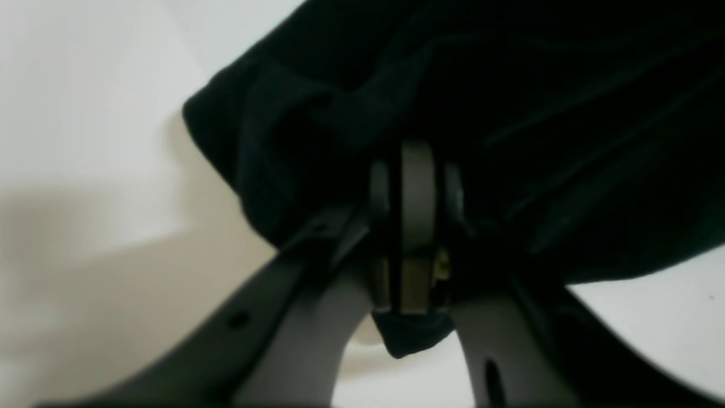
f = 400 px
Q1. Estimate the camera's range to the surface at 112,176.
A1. about 145 mm

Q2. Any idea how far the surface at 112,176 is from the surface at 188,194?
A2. about 28 mm

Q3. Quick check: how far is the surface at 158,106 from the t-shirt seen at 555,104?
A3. about 115 mm

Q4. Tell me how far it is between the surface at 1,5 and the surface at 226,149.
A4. about 78 mm

